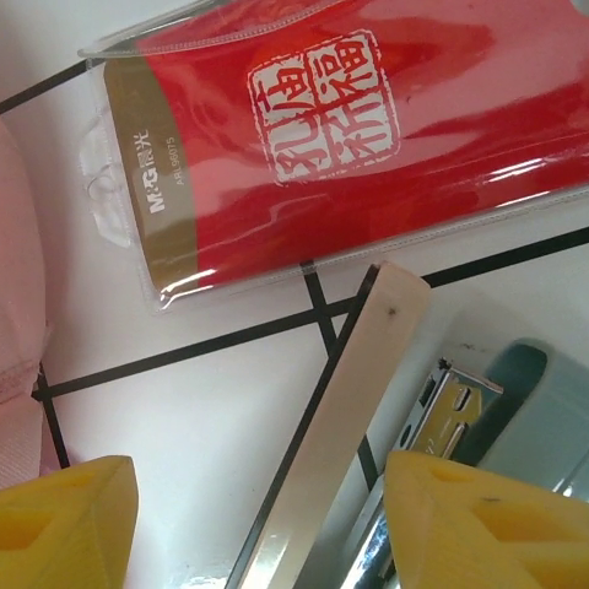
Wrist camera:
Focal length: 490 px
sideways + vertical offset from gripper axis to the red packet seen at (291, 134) Just 1.0 centimeters right and 5.3 centimeters up.
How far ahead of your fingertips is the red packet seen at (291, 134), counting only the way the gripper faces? It's 7.3 centimeters.
